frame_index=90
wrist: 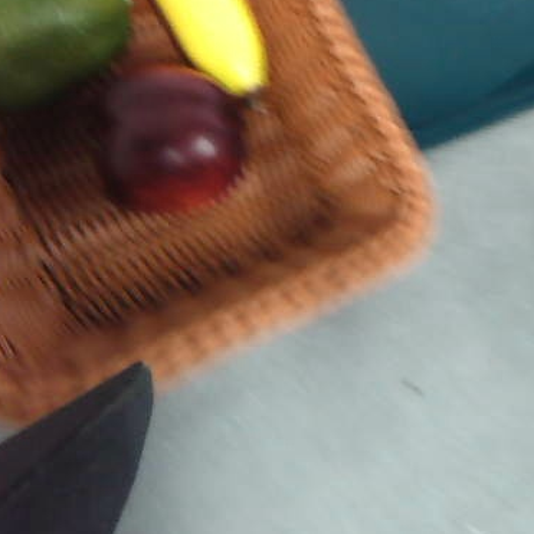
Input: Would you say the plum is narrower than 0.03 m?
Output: no
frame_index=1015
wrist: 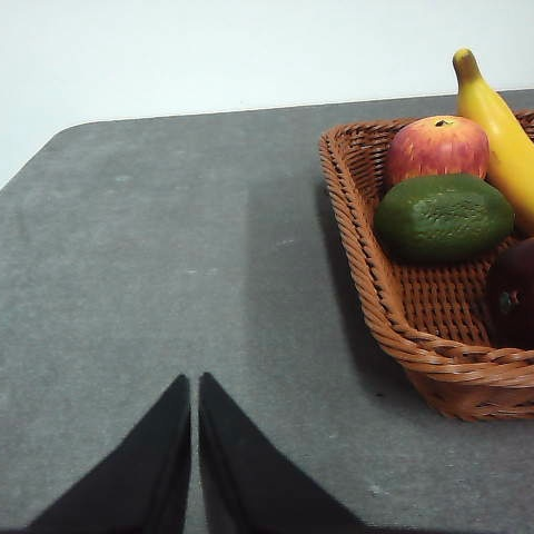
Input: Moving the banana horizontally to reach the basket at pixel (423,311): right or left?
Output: left
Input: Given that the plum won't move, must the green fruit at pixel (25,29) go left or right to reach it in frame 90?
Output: right
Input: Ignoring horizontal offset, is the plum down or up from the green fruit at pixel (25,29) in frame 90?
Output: down
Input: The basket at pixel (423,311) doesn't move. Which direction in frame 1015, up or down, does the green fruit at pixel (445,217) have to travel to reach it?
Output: down
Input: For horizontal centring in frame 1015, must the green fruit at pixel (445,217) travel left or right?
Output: left
